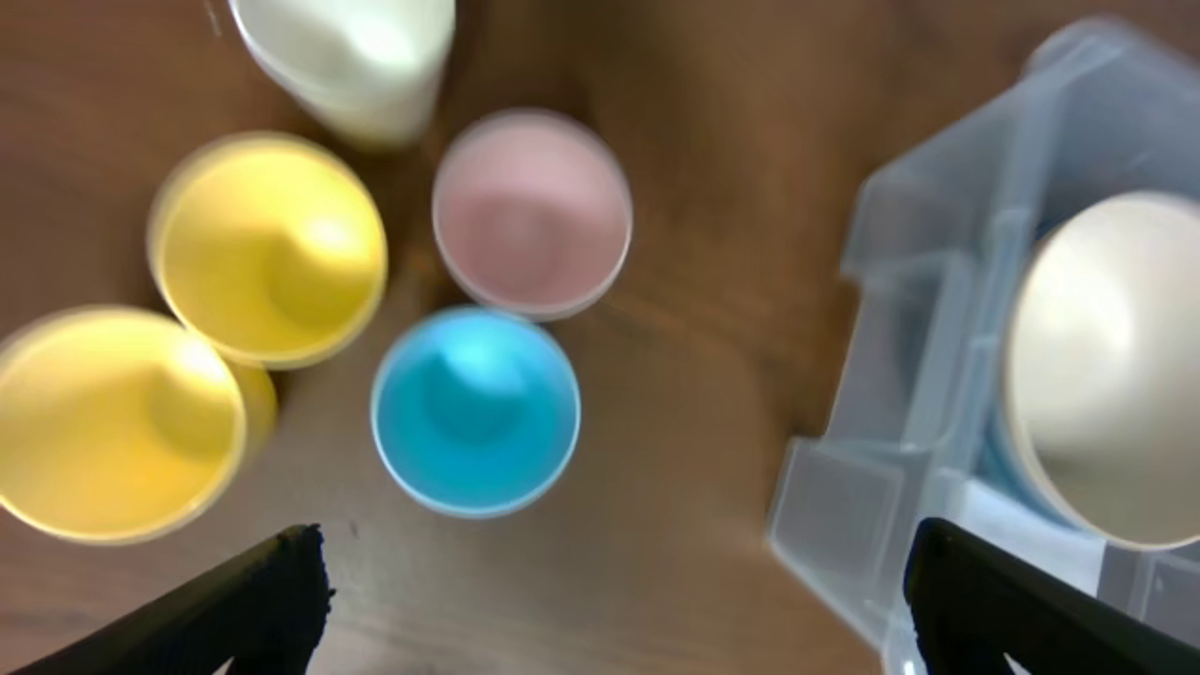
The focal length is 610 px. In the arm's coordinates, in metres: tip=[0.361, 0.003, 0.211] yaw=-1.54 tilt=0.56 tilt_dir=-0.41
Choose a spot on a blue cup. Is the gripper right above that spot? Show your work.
Blue cup: at (477, 387)
Spot straight below the gripper: (490, 422)
Offset right in the picture ~ -0.007 m
Offset up in the picture ~ 0.017 m
Picture right, in the arm's axes = (cos(yaw), sin(yaw)) = (cos(-1.54), sin(-1.54)) = (0.031, -1.000)
Picture up, in the arm's axes = (-sin(yaw), cos(yaw)) = (1.000, 0.031)
Move = offset right * picture right + offset up * picture up = -0.007 * (0.031, -1.000) + 0.017 * (1.000, 0.031) = (0.017, 0.008) m
Goal = tip + move = (0.361, 0.003) + (0.017, 0.008) = (0.378, 0.011) m
Distance to move = sqrt(0.017**2 + 0.008**2) = 0.019 m
Lined up (within 0.02 m)? 0.019 < 0.02, so yes
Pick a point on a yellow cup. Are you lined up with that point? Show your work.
Yellow cup: at (135, 419)
Spot straight below the gripper: (490, 422)
Offset right in the picture ~ -0.148 m
Offset up in the picture ~ 0.005 m
Picture right, in the arm's axes = (cos(yaw), sin(yaw)) = (cos(-1.54), sin(-1.54)) = (0.031, -1.000)
Picture up, in the arm's axes = (-sin(yaw), cos(yaw)) = (1.000, 0.031)
Move = offset right * picture right + offset up * picture up = -0.148 * (0.031, -1.000) + 0.005 * (1.000, 0.031) = (0.000, 0.148) m
Goal = tip + move = (0.361, 0.003) + (0.000, 0.148) = (0.361, 0.151) m
Distance to move = sqrt(0.000**2 + 0.148**2) = 0.148 m
Lined up (within 0.02 m)? 0.148 >= 0.02, so no
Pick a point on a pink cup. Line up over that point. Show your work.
Pink cup: at (531, 188)
Spot straight below the gripper: (490, 422)
Offset right in the picture ~ 0.016 m
Offset up in the picture ~ 0.114 m
Picture right, in the arm's axes = (cos(yaw), sin(yaw)) = (cos(-1.54), sin(-1.54)) = (0.031, -1.000)
Picture up, in the arm's axes = (-sin(yaw), cos(yaw)) = (1.000, 0.031)
Move = offset right * picture right + offset up * picture up = 0.016 * (0.031, -1.000) + 0.114 * (1.000, 0.031) = (0.114, -0.012) m
Goal = tip + move = (0.361, 0.003) + (0.114, -0.012) = (0.475, -0.009) m
Distance to move = sqrt(0.114**2 + (-0.012)**2) = 0.115 m
Already lined up (within 0.02 m)? 0.115 >= 0.02, so no
